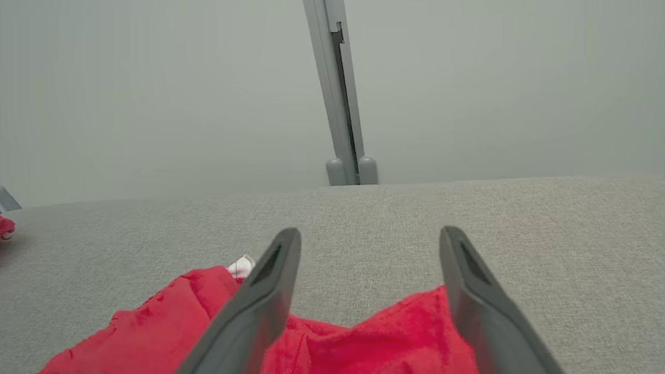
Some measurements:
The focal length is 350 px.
Find the depth of the spot at pixel (490, 311). I need it in inches. Round it. Leave out the unit.
3
Can you tell how far the red garment at (364, 368) is from the camera in inches? Round it. Leave out the unit.
7
Please tell me the depth of the spot at pixel (366, 258) as seen from the camera. I need it in inches. Round it. Leave out the unit.
12
